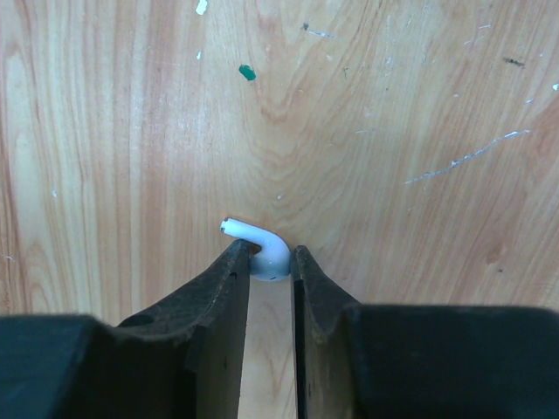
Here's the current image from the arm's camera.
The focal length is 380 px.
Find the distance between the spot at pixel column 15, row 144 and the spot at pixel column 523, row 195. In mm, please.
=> 191 mm.
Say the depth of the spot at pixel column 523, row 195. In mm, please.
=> 137 mm.
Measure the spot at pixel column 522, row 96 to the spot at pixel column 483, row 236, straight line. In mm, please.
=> 53 mm.
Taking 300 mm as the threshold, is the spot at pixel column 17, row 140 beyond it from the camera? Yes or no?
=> No.
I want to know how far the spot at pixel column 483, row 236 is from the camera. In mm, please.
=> 144 mm.
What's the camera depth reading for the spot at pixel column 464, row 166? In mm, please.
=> 134 mm.
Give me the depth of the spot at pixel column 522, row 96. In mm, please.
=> 124 mm.
